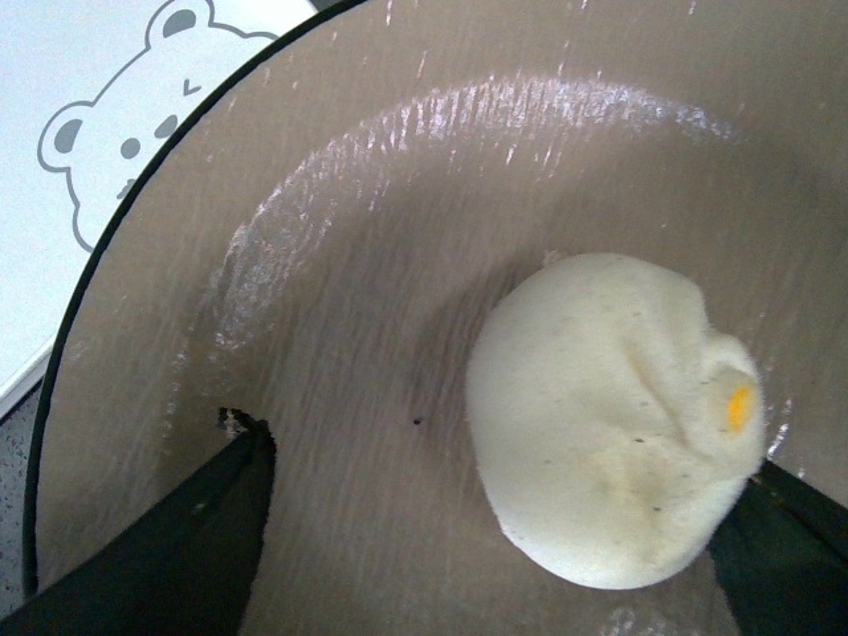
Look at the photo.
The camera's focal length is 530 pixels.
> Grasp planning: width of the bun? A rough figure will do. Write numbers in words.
five centimetres
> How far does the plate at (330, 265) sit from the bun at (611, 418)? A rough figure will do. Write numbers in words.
nine centimetres
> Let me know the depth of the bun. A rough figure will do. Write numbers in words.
eight centimetres
